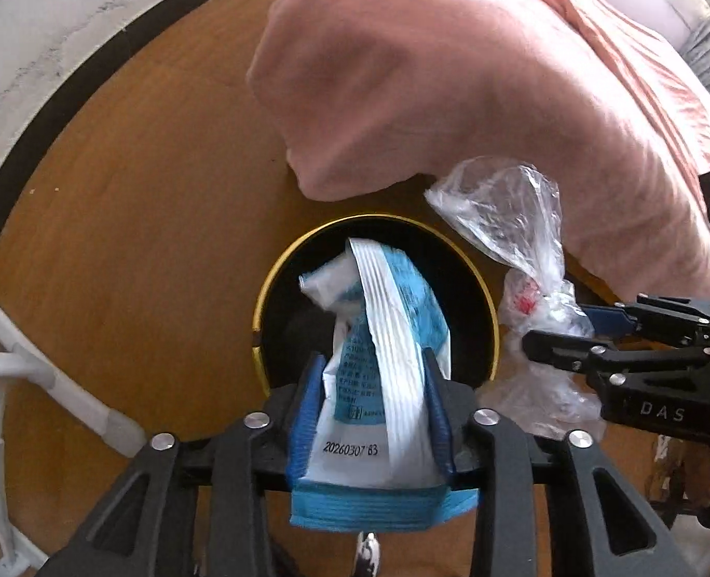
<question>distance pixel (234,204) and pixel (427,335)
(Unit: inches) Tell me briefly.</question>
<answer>Estimated: 18.9 inches.</answer>
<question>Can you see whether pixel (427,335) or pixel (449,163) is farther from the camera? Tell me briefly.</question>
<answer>Looks like pixel (449,163).</answer>
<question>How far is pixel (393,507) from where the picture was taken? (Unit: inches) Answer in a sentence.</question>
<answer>I'd say 3.2 inches.</answer>
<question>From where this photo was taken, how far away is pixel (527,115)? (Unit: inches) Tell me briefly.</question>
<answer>Estimated at 7.6 inches.</answer>
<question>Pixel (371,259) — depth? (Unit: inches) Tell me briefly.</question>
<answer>Around 5.2 inches.</answer>
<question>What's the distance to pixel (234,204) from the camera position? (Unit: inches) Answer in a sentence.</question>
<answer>It's roughly 20.1 inches from the lens.</answer>
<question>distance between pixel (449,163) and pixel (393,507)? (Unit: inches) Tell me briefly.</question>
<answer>Straight line: 12.0 inches.</answer>
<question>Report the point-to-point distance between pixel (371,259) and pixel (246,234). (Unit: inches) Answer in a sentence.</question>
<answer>My estimate is 16.7 inches.</answer>
